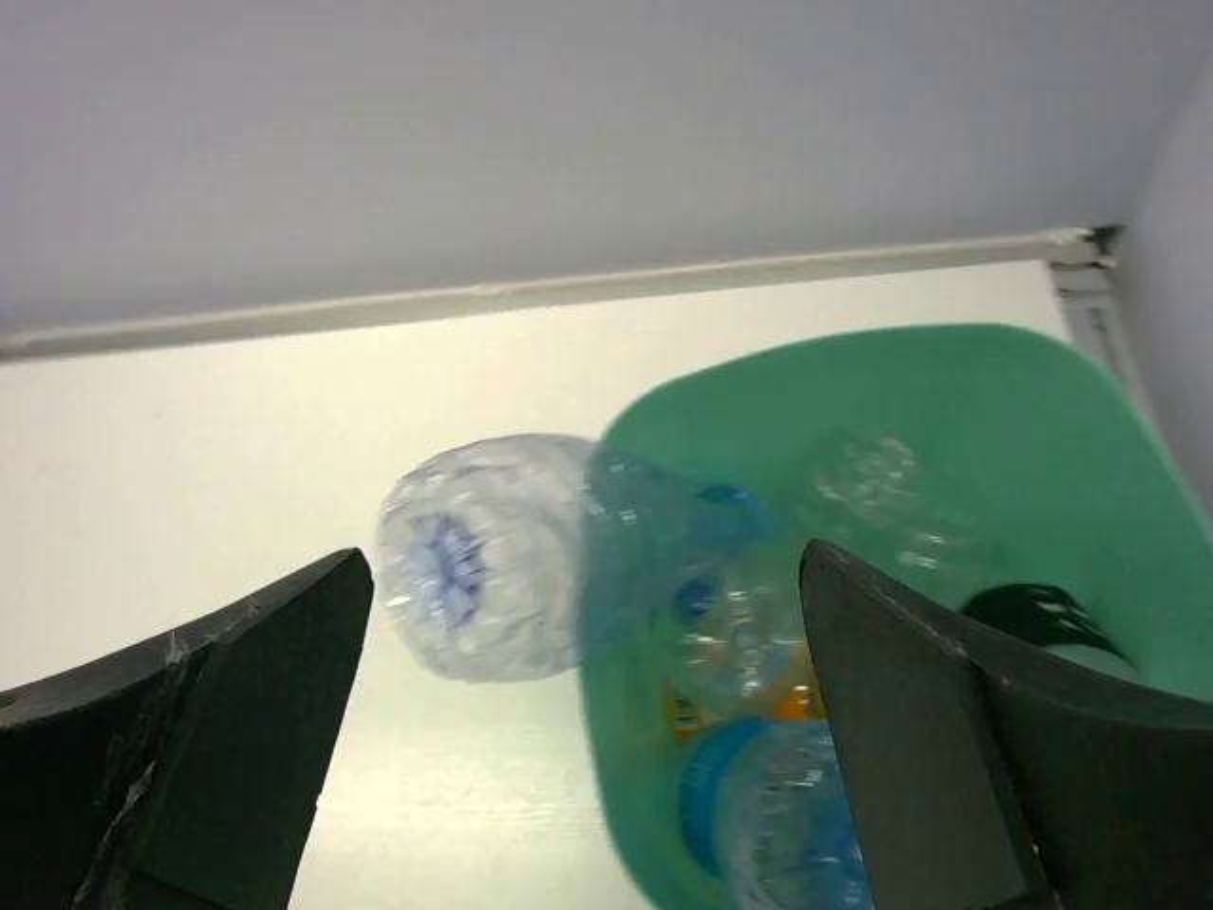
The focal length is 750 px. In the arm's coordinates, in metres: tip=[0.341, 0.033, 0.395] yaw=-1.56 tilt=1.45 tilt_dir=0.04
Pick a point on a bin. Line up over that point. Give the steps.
Bin: at (986, 380)
Spot straight below the gripper: (724, 811)
Offset right in the image: about 0.137 m
Offset up in the image: about 0.131 m
Image right, in the arm's axes = (cos(yaw), sin(yaw)) = (cos(-1.56), sin(-1.56)) = (0.011, -1.000)
Image up, in the arm's axes = (-sin(yaw), cos(yaw)) = (1.000, 0.011)
Move = offset right * image right + offset up * image up = 0.137 * (0.011, -1.000) + 0.131 * (1.000, 0.011) = (0.133, -0.136) m
Goal = tip + move = (0.341, 0.033) + (0.133, -0.136) = (0.474, -0.103) m
Length of the move = sqrt(0.133^2 + (-0.136)^2) = 0.190 m
Lined up already (within 0.02 m)? 0.190 >= 0.02, so no
